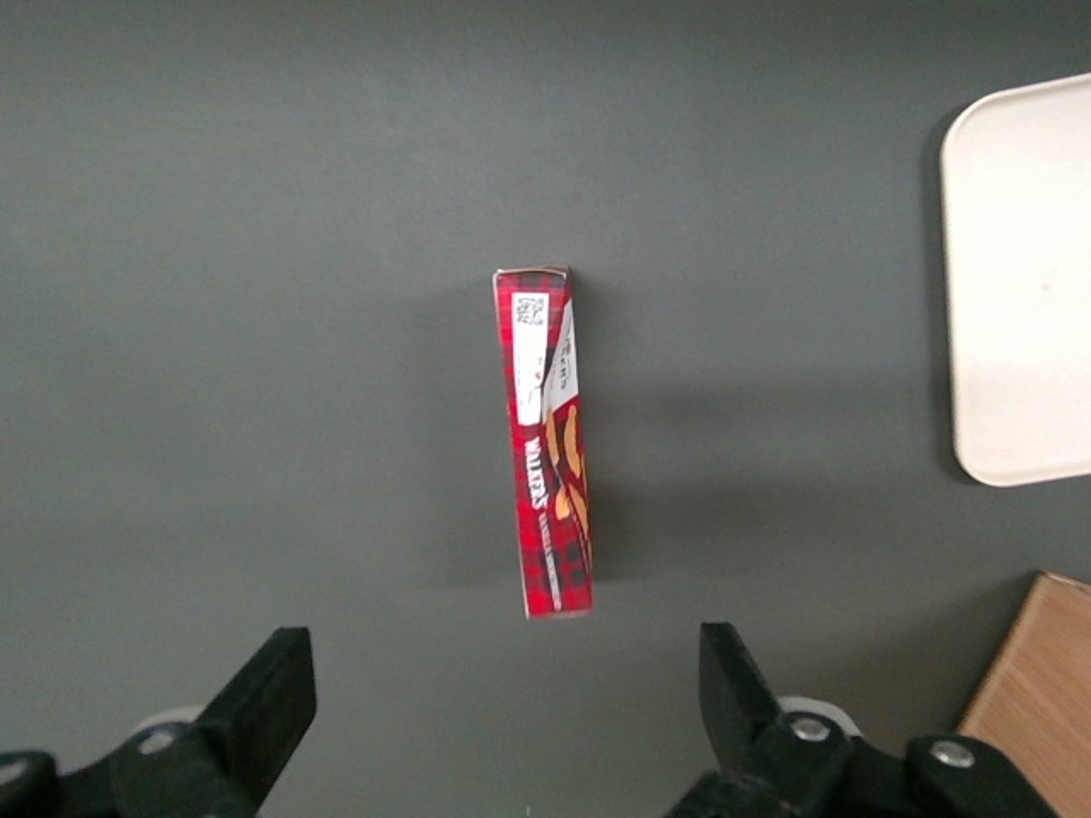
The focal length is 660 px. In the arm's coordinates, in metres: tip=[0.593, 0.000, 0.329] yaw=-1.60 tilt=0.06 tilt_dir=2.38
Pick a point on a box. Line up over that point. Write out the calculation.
Box: pixel (548, 440)
Going straight down, the gripper lands at: (543, 427)
Offset right in the image: about 0.002 m
Offset up in the image: about -0.010 m
Image right, in the arm's axes = (cos(yaw), sin(yaw)) = (cos(-1.60), sin(-1.60)) = (-0.029, -1.000)
Image up, in the arm's axes = (-sin(yaw), cos(yaw)) = (1.000, -0.029)
Move = offset right * image right + offset up * image up = 0.002 * (-0.029, -1.000) + (-0.010) * (1.000, -0.029) = (-0.010, -0.002) m
Goal = tip + move = (0.593, 0.000) + (-0.010, -0.002) = (0.583, -0.002) m
Length of the move = sqrt((-0.010)^2 + (-0.002)^2) = 0.010 m
Lined up before the move (within 0.02 m)? 0.010 < 0.02, so yes
